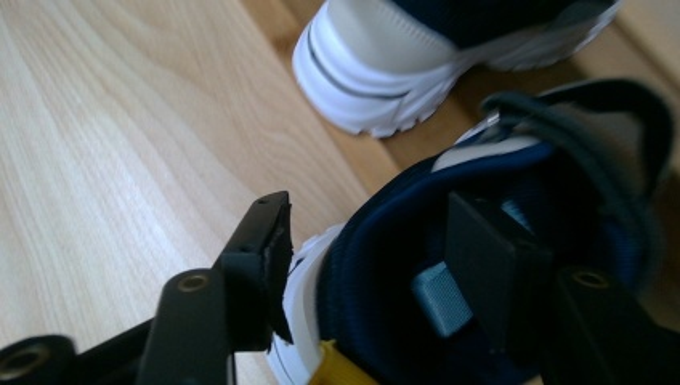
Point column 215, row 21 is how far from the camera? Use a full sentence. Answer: Along the camera's viewing axis, point column 215, row 21 is 22.3 cm out.
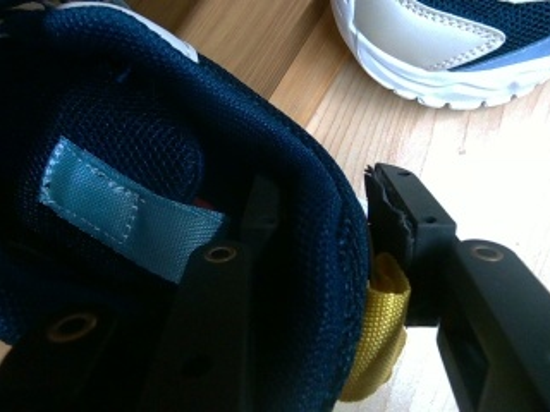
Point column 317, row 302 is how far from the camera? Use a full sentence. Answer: Along the camera's viewing axis, point column 317, row 302 is 7.5 cm out.
